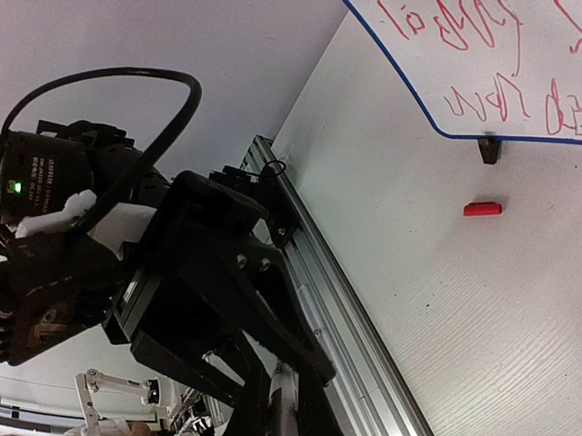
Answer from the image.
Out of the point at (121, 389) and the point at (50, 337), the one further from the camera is the point at (121, 389).
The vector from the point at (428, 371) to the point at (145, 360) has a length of 29.8 centimetres.
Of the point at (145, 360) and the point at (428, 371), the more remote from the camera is the point at (428, 371).
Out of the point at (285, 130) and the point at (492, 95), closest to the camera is the point at (492, 95).
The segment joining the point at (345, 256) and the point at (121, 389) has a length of 84.8 centimetres.
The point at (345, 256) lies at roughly 45.2 centimetres from the camera.
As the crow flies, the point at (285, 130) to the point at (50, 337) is 64.9 centimetres.
